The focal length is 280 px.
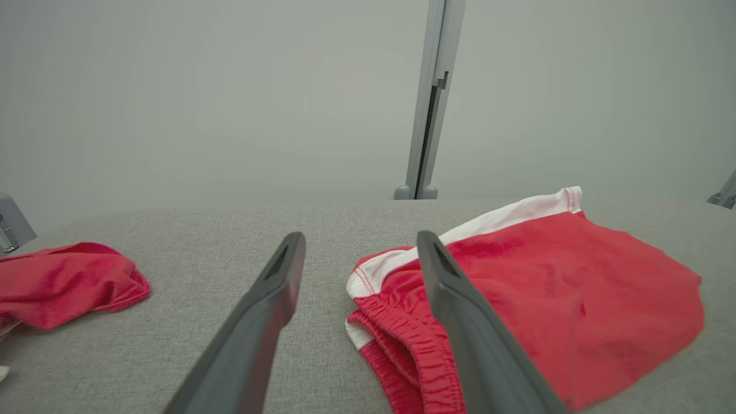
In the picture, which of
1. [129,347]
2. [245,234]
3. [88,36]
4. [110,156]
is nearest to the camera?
[129,347]

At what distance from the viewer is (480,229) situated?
0.818 ft

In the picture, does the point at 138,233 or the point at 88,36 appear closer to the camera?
the point at 138,233

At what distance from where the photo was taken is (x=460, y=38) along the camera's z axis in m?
0.562

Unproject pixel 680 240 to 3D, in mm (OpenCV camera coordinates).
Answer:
(383, 25, 327)

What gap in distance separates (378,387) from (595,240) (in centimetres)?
26.0

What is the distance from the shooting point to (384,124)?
642 mm

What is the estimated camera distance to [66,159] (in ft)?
1.952

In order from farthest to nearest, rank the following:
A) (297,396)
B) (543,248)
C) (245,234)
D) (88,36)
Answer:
(88,36) → (245,234) → (543,248) → (297,396)

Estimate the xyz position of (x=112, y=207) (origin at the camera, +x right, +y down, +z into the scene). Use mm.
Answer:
(-622, -31, 666)

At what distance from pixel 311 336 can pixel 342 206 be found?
0.679 feet

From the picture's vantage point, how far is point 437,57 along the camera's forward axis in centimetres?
58.6

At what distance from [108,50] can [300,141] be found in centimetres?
38.9

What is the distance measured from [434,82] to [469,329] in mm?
648

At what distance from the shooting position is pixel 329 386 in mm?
168

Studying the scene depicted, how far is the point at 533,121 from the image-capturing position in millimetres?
669

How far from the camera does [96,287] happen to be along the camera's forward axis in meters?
0.202

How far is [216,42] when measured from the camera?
519 millimetres

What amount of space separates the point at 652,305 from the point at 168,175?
83.1 cm

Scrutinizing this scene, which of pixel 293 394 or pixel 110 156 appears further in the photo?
pixel 110 156

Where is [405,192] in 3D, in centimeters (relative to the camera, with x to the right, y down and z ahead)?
(9.7, -7.1, 74.0)

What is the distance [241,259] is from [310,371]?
13.7 cm

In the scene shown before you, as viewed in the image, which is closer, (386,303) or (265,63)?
(386,303)
